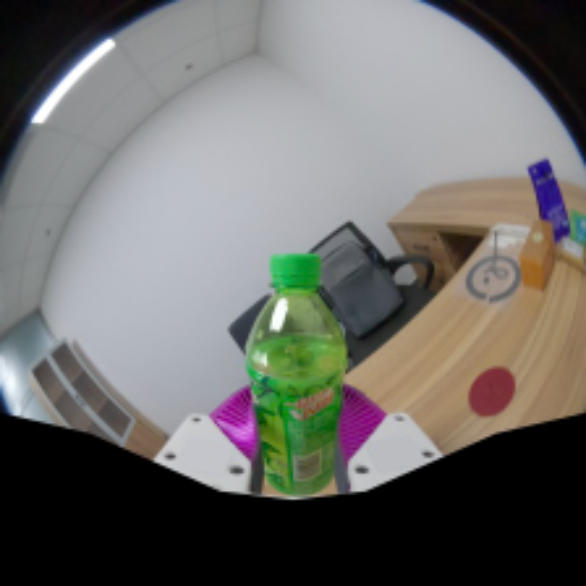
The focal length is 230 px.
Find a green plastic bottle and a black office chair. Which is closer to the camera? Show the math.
Green plastic bottle: pixel (294, 375), depth ≈ 9.3 cm
Black office chair: pixel (359, 283), depth ≈ 104.3 cm
Depths: 9.3 < 104.3
Closer to the camera: green plastic bottle
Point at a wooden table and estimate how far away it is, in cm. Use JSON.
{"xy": [446, 236], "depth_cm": 80.7}
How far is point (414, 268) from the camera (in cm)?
124.7
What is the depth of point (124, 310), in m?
1.52
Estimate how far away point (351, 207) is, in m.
1.53
